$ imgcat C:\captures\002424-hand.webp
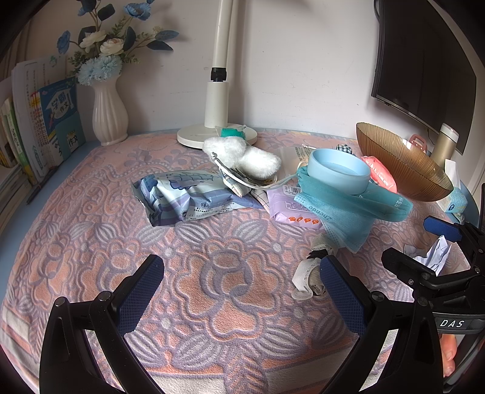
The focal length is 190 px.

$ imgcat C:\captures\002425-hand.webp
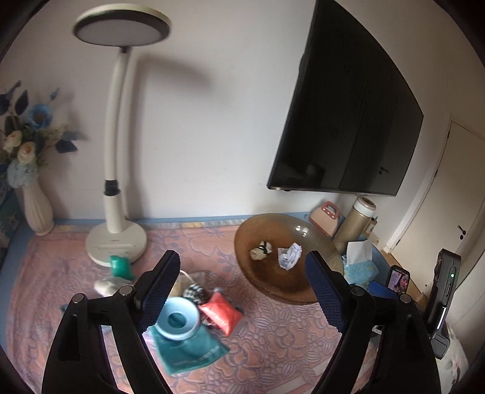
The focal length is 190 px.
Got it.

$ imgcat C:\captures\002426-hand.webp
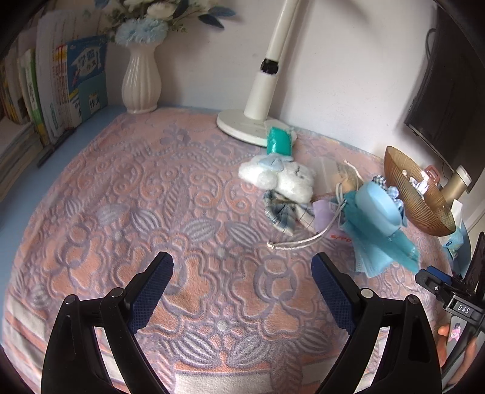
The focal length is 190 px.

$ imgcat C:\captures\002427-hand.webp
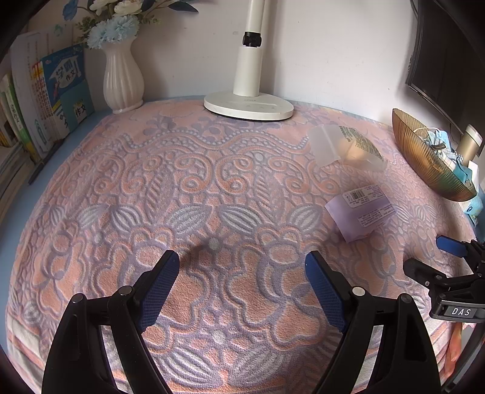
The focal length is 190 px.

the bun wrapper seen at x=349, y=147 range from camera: 7.5 inches
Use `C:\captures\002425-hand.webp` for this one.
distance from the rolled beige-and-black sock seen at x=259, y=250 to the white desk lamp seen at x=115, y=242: 12.9 inches
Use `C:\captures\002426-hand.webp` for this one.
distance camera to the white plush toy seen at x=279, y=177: 8.0 inches
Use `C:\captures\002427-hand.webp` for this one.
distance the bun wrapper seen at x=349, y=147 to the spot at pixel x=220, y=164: 6.1 inches
